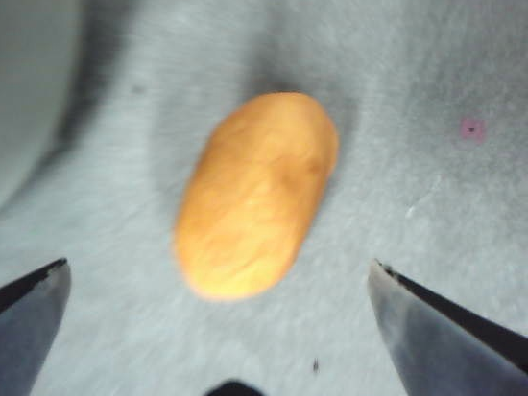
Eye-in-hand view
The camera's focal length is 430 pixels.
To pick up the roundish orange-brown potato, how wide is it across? approx. 2.0 in
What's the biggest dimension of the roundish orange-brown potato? approx. 3.6 in
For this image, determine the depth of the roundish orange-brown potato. approx. 6.4 in
